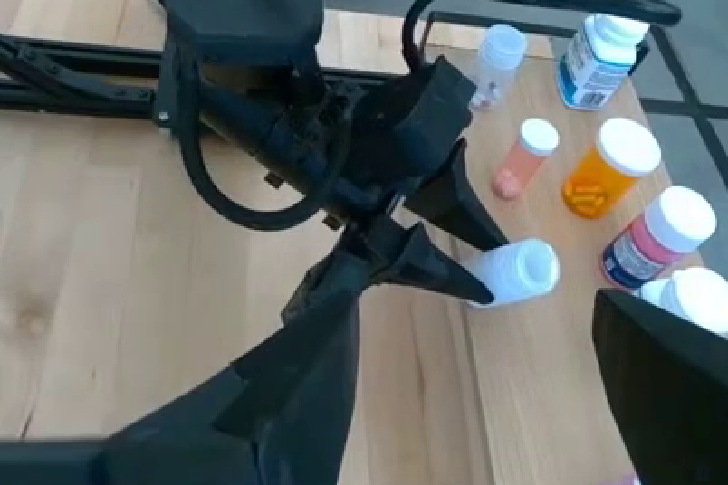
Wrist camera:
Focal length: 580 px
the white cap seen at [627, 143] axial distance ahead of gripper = 11 inches.
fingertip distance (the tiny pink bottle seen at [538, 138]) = 11 inches.
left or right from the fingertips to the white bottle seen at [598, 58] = Right.
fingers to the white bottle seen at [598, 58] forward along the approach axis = 14 inches.
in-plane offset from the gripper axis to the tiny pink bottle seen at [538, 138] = Right 3 inches, down 1 inch.
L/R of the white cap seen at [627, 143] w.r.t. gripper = Right.
